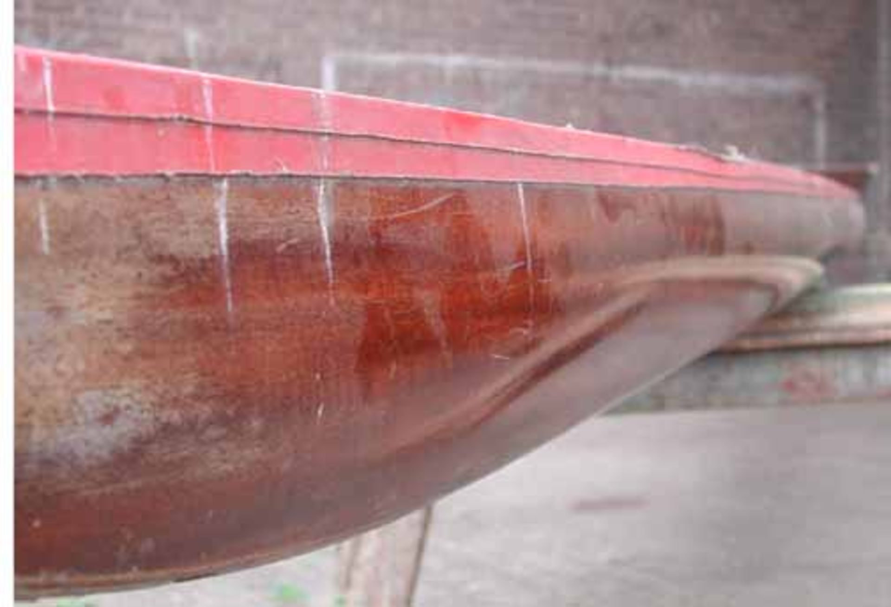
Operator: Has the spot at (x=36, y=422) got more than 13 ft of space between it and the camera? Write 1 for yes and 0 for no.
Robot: 0
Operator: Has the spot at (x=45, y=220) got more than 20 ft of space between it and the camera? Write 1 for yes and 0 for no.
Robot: 0
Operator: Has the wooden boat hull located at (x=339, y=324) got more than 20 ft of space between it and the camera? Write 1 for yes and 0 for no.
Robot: 0
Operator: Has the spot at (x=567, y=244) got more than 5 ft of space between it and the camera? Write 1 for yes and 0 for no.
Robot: 1
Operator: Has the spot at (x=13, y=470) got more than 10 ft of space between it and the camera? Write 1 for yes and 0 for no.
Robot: 0
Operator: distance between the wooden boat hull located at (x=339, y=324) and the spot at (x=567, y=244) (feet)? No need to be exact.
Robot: 2
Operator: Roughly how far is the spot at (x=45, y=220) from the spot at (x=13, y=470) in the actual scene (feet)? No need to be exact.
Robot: 1
